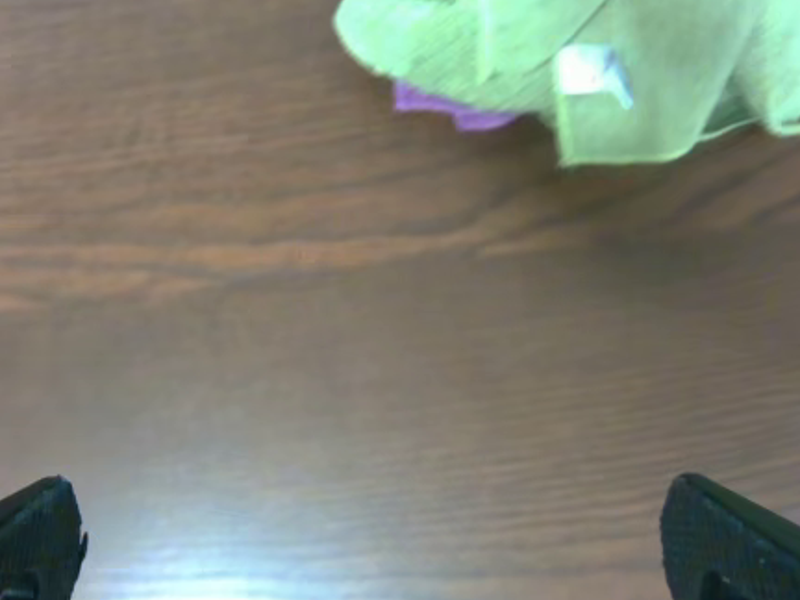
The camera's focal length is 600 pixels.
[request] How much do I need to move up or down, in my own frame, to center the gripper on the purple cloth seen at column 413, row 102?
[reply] 3.6 cm up in the tool frame.
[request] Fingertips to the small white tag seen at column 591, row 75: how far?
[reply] I'd put it at 26.0 cm.
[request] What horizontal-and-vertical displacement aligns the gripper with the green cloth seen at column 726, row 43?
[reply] 16.5 cm right and 6.8 cm up should do it.
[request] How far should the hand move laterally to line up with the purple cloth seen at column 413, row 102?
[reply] 2.7 cm right, approximately.
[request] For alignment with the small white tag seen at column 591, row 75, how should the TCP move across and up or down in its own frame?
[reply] To line the gripper up with the small white tag seen at column 591, row 75 in its own frame, it should move 10.7 cm right and 5.3 cm up.
